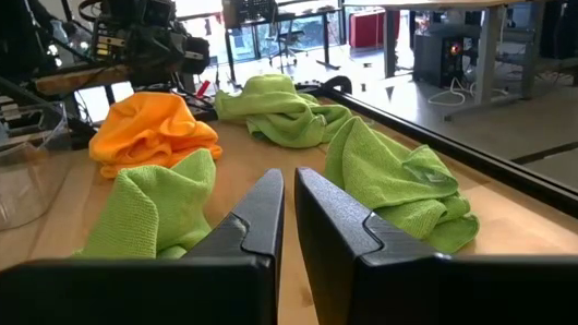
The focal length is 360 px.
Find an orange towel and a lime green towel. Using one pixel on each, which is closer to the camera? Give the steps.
Orange towel: pixel (151, 133), depth ~ 53.8 cm
Lime green towel: pixel (151, 226), depth ~ 24.3 cm
Depths: 24.3 < 53.8
Closer: lime green towel
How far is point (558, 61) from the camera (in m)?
2.981
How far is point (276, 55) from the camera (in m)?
4.159
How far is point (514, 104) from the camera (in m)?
2.888
